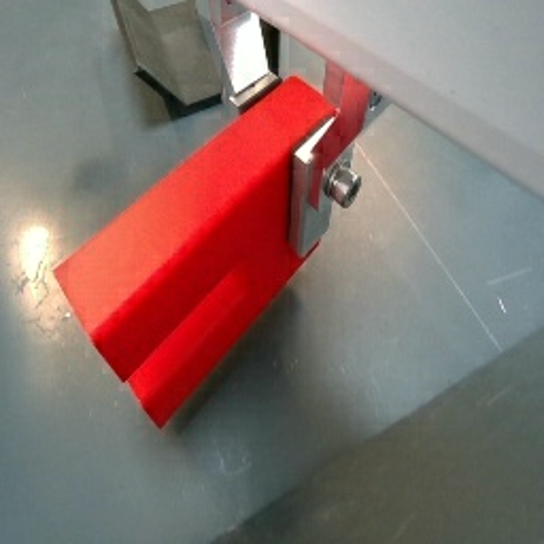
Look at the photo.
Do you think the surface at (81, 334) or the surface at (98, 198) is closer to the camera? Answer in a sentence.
The surface at (81, 334) is closer to the camera.
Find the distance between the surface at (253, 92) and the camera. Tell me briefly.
0.14 m or so.
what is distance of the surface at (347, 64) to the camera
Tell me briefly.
Looks like 0.07 m.
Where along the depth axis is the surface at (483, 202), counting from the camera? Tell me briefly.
About 0.21 m.
